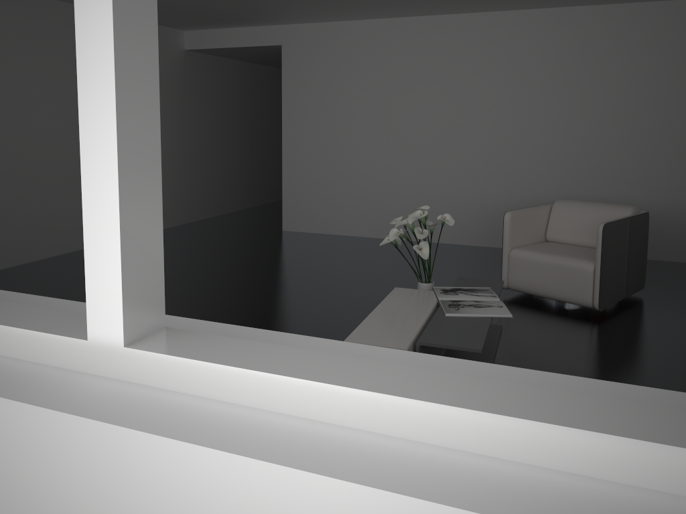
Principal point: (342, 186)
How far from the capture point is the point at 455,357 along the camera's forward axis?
3309 millimetres

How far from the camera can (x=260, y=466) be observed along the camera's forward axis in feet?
4.28

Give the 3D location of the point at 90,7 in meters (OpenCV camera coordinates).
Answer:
(-0.41, -0.29, 0.96)

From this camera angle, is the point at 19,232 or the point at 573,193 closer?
the point at 19,232

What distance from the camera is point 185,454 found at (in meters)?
1.38

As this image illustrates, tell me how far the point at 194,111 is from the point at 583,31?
15.9ft

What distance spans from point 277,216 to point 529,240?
176 inches

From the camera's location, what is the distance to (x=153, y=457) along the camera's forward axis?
4.65ft

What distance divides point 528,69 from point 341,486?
5533mm

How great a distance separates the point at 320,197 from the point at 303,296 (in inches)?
105

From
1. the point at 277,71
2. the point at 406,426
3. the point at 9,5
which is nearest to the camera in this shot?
the point at 406,426

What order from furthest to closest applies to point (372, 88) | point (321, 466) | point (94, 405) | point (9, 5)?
1. point (372, 88)
2. point (9, 5)
3. point (94, 405)
4. point (321, 466)

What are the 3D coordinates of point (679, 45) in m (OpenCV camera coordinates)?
(3.18, -1.33, 5.57)

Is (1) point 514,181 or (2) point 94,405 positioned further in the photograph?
(1) point 514,181

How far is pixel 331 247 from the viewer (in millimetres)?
6308

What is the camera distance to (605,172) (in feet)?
19.4

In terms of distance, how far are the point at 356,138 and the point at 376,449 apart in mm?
6119

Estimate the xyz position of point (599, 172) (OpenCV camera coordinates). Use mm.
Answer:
(2577, -140, 5932)

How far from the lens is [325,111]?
696 cm

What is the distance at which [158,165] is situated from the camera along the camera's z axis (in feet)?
3.50

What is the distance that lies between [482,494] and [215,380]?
443 millimetres

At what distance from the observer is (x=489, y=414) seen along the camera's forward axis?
782 millimetres

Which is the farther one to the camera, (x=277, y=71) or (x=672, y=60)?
(x=277, y=71)
